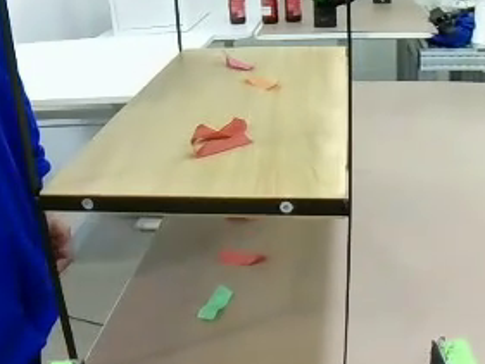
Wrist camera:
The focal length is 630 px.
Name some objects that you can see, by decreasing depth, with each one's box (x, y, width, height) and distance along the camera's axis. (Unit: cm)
- red paper scrap: [219, 250, 49, 16], 61.9 cm
- green paper scrap: [197, 285, 36, 36], 55.7 cm
- red paper scrap: [190, 117, 57, 28], 46.1 cm
- red paper scrap: [195, 133, 57, 26], 44.5 cm

